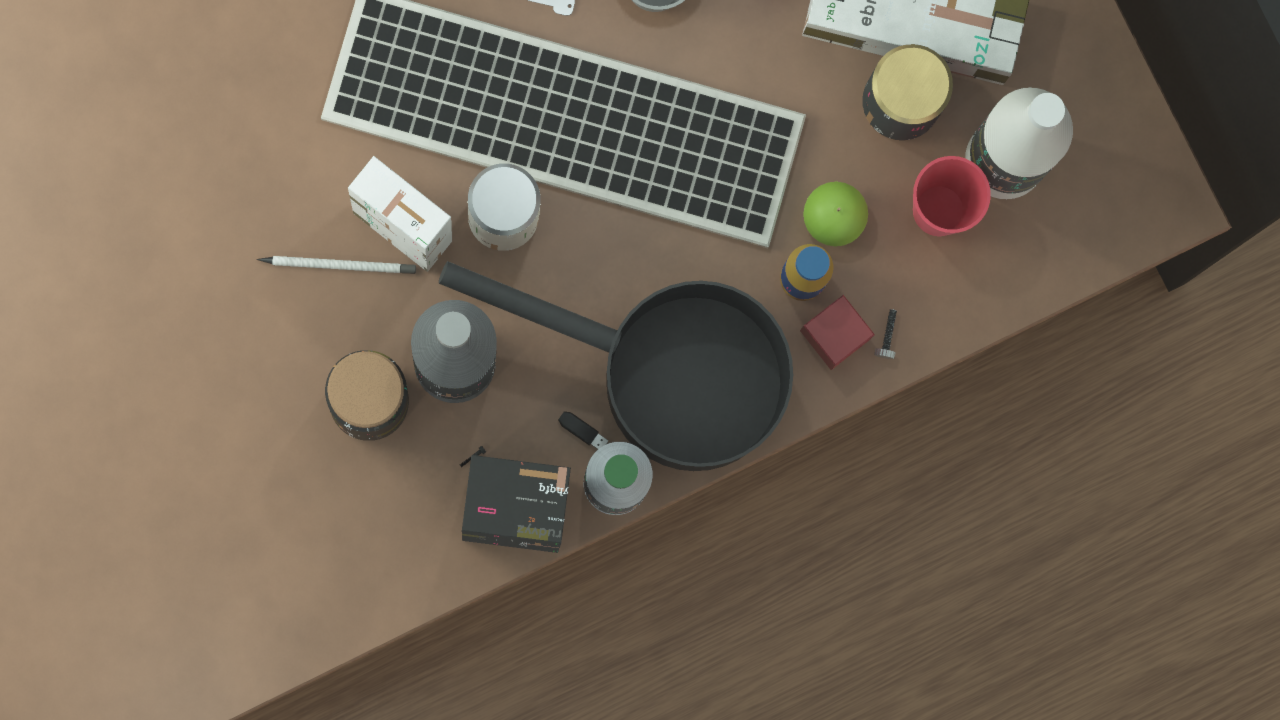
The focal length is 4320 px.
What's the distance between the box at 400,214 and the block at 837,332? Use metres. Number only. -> 0.4
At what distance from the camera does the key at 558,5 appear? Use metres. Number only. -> 4.0
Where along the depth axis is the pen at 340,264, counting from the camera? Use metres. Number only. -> 4.0
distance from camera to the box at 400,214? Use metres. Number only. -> 3.8
